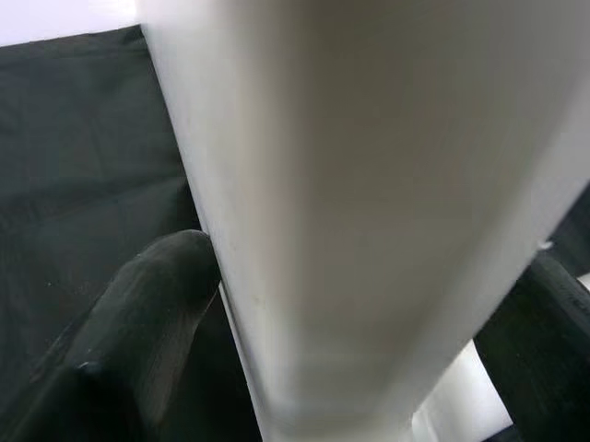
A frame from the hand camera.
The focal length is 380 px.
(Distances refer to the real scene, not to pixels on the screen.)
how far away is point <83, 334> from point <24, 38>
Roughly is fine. Around 46 centimetres, point to point.
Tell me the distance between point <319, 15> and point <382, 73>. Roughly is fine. About 1 centimetre apart.
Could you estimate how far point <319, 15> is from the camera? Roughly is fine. Depth: 4 centimetres.
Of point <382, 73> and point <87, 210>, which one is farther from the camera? Point <87, 210> sits farther back.
